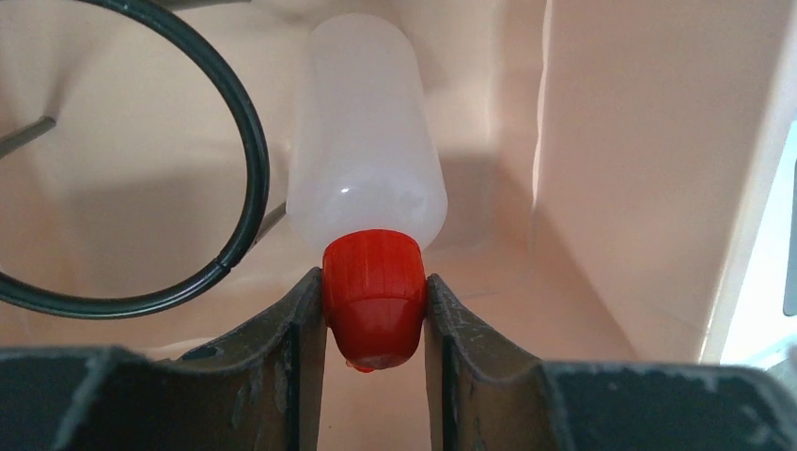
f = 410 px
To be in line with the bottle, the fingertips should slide 0.003 m left.
